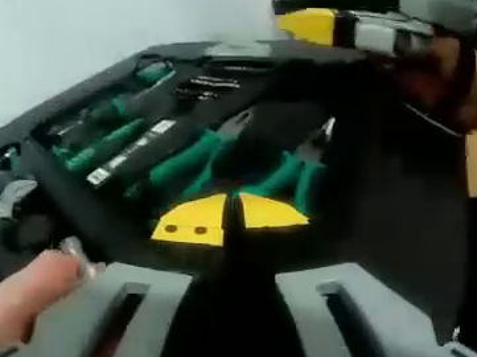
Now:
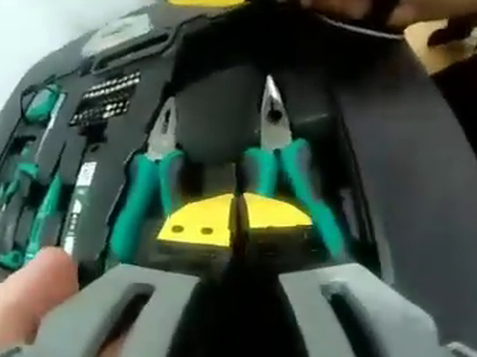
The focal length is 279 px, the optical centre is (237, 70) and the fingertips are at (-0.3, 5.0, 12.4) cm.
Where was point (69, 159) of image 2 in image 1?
[155, 112]
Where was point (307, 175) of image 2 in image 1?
[311, 188]
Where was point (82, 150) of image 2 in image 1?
[169, 111]
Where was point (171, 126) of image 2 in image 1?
[244, 122]
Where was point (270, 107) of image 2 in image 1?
[318, 137]
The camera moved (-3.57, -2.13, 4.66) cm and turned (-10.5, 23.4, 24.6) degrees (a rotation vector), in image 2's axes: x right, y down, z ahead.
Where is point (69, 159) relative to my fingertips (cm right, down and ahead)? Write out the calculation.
Match in image 1: (155, 112)
Lens distortion: too large to triangulate
Depth ≈ 20.2 cm
Right of the camera ≈ -14.6 cm
Down from the camera ≈ 7.8 cm
Offset = (right, down, depth) - fingertips = (-14.6, 7.8, 20.2) - (-0.3, 5.0, 12.4) = (-14.3, 2.8, 7.8) cm
Between the fingers? no
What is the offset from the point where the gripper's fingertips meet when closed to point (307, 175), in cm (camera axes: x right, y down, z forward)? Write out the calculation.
Match in image 1: (311, 188)
Lens distortion: too large to triangulate
Depth ≈ 12.9 cm
Right of the camera ≈ 3.5 cm
Down from the camera ≈ 5.2 cm
Offset = (right, down, depth) - fingertips = (3.5, 5.2, 12.9) - (-0.3, 5.0, 12.4) = (3.8, 0.2, 0.5) cm
Between the fingers? maybe
